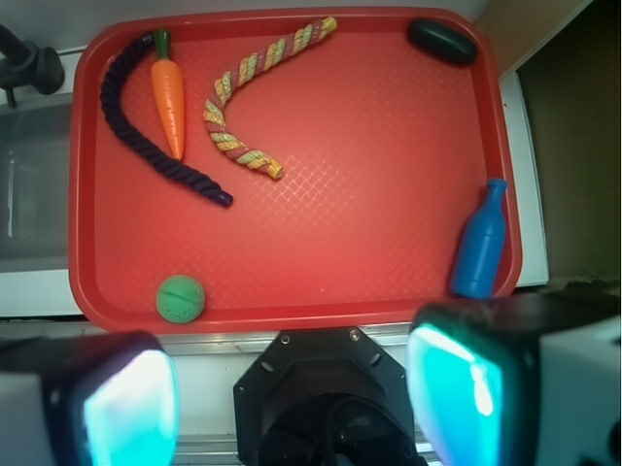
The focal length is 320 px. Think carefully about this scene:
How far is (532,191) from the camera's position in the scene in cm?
31.1

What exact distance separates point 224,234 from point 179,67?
16.8 centimetres

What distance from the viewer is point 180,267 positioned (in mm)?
295

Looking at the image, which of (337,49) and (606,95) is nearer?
(606,95)

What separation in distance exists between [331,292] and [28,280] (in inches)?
11.89

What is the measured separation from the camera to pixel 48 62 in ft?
0.948

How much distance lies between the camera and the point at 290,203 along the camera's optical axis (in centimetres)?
30.1

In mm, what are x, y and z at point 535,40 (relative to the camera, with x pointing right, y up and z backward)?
(206, 170, -250)

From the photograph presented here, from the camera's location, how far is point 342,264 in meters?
0.297

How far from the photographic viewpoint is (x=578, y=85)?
251mm

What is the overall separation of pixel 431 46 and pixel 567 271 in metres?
0.257

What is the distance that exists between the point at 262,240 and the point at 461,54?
26.6cm

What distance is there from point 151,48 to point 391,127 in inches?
9.83

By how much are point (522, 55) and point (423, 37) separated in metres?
0.093

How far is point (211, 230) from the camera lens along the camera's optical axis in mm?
298

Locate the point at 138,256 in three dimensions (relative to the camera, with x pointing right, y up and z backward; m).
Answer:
(-0.147, -0.018, -0.296)

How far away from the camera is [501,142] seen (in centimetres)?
29.6

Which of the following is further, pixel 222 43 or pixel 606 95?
pixel 222 43

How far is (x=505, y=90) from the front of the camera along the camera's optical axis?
0.319 m

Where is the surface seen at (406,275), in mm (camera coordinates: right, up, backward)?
(103, -35, -297)
